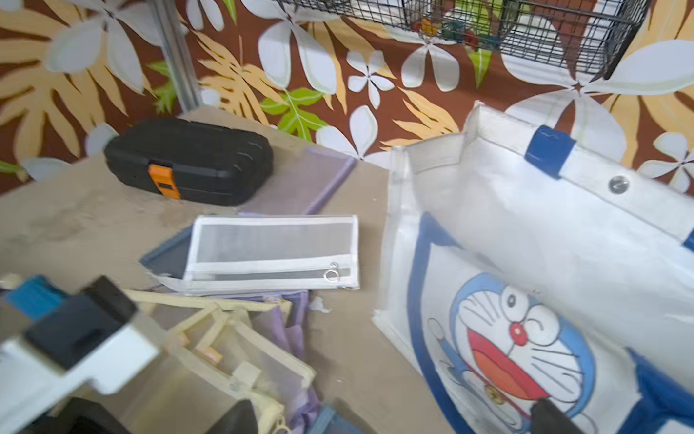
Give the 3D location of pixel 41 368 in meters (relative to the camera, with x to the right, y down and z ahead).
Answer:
(-0.130, 0.062, 0.160)

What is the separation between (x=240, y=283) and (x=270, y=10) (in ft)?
1.585

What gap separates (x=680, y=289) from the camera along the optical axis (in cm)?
22.6

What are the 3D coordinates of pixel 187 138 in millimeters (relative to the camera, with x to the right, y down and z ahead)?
(-267, -123, 612)

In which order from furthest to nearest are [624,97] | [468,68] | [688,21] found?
[468,68] → [624,97] → [688,21]

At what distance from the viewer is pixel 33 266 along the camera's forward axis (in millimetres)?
503

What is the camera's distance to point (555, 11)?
15.79 inches

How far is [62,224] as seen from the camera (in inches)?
22.15

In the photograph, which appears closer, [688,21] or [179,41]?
[688,21]

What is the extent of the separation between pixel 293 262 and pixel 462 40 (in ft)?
1.061

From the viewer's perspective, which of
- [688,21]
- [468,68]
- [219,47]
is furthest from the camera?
[219,47]

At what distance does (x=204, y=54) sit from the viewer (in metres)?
0.803

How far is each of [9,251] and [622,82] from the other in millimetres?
867

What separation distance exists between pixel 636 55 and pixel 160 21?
0.875m

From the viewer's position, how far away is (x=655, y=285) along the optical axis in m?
0.239

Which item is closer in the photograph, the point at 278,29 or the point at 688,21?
the point at 688,21

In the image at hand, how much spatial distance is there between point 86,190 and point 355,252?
1.596 feet

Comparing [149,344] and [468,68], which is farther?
[468,68]

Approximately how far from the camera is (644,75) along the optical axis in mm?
381

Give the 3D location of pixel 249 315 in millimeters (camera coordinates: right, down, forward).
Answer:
(-115, 113, 420)

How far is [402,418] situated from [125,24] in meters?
0.841

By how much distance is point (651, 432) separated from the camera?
14.3 cm

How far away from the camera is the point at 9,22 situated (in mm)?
604
